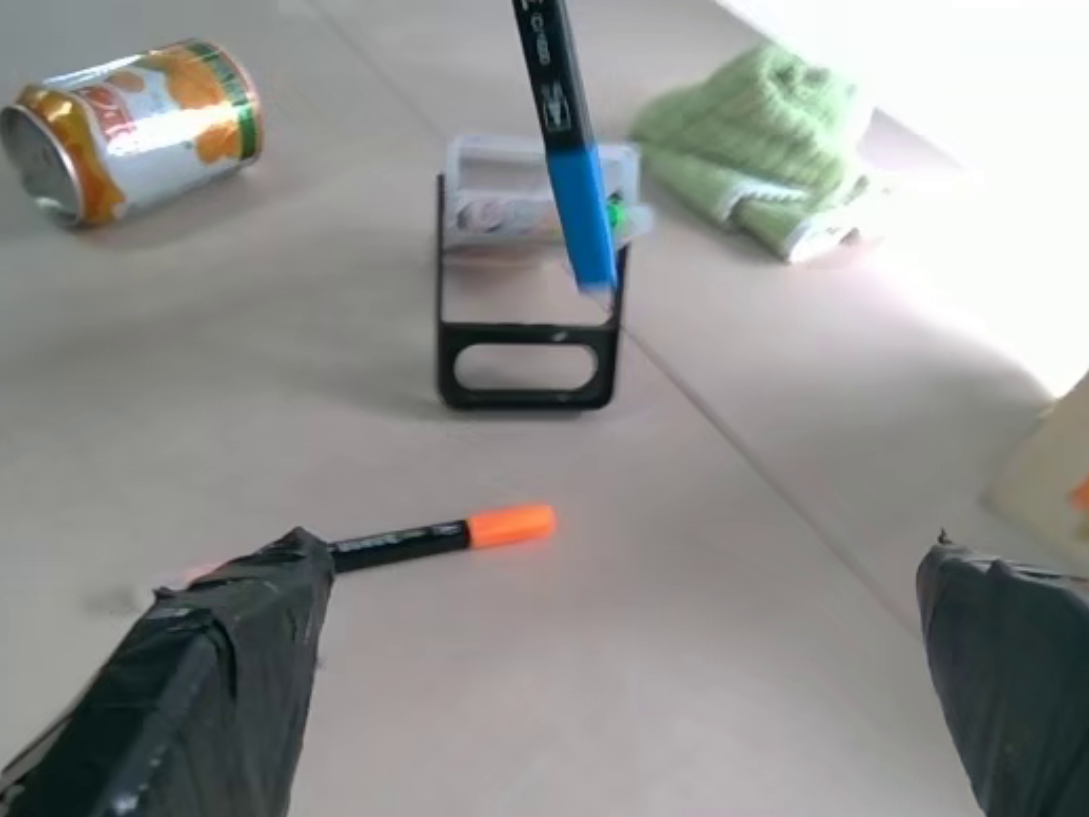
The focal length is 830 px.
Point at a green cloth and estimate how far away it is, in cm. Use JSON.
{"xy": [755, 142], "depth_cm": 45.4}
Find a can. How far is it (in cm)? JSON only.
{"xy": [114, 137], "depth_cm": 34.6}
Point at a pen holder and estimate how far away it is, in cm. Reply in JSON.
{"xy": [601, 337], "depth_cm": 31.8}
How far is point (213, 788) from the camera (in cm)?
6.5
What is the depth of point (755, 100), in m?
0.441
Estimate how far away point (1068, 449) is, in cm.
30.9
